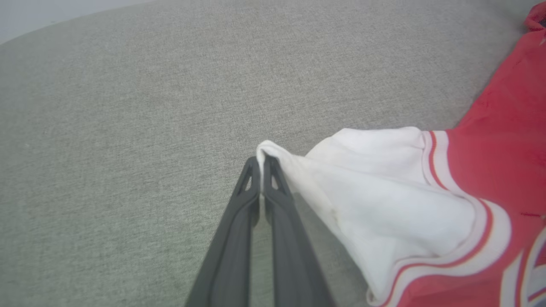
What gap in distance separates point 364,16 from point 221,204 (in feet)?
0.850

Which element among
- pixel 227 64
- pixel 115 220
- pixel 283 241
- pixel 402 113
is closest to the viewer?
pixel 283 241

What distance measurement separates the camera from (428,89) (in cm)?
18.2

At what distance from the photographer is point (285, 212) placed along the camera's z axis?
0.072 meters

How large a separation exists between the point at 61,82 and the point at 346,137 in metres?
0.287

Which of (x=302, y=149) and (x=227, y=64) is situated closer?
(x=302, y=149)

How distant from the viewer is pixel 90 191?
146 millimetres

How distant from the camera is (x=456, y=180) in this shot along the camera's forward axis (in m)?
0.132

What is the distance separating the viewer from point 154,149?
0.160 metres

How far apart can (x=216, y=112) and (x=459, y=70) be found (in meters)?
0.231

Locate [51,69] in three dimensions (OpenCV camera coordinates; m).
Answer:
(-0.253, -0.088, 0.222)

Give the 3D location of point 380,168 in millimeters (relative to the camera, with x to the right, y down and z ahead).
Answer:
(70, 14, 134)

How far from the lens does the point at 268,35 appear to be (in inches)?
8.88

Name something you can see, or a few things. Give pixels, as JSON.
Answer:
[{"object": "white cloth", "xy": [384, 187]}, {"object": "pale wall", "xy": [42, 17]}]

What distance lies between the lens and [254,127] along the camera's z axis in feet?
0.547

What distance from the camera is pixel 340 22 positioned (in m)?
0.234

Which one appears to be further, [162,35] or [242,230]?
[162,35]
